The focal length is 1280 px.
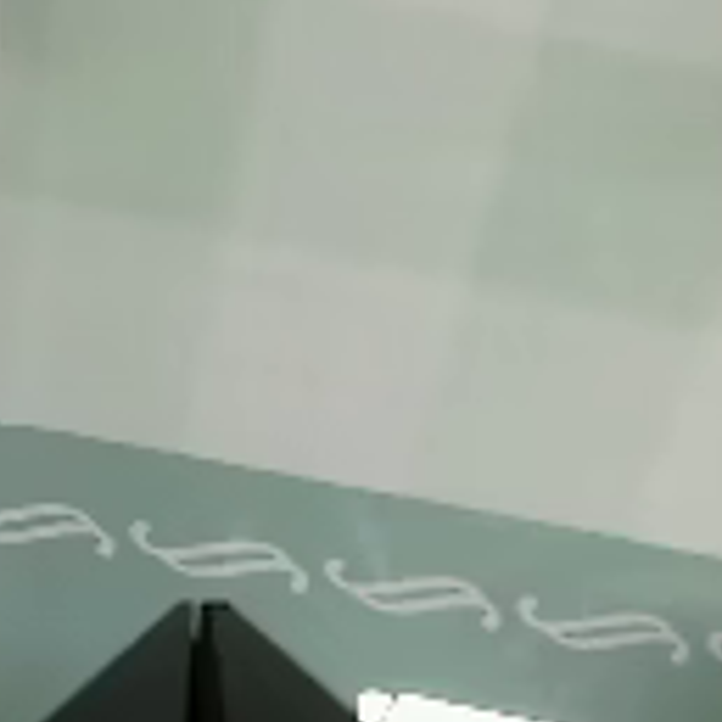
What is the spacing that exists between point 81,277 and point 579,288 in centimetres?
8.4

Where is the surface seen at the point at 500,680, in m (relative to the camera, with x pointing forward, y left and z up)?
(0.256, -0.027, -0.063)

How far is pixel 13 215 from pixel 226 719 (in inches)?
3.82

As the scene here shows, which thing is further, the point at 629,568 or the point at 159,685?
the point at 629,568

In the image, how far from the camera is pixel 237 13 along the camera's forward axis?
0.657 feet

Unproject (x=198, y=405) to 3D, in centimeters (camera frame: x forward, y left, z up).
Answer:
(22.7, 2.9, -0.8)

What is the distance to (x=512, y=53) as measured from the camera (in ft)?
0.679

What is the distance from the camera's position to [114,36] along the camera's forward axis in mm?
200

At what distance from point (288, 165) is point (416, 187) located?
0.021 metres

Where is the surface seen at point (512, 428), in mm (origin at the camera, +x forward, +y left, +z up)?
(234, -27, -12)

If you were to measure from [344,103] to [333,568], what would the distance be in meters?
0.089

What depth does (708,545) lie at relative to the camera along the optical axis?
9.76 inches

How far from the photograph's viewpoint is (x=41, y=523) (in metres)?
0.235

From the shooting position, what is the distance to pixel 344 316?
0.730 ft

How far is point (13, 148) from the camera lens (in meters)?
0.205

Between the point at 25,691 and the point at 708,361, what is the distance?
144 millimetres

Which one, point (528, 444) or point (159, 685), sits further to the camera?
point (528, 444)

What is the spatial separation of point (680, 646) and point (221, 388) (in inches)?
4.06

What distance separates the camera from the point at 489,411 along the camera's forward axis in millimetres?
232

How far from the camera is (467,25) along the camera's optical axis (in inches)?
8.05
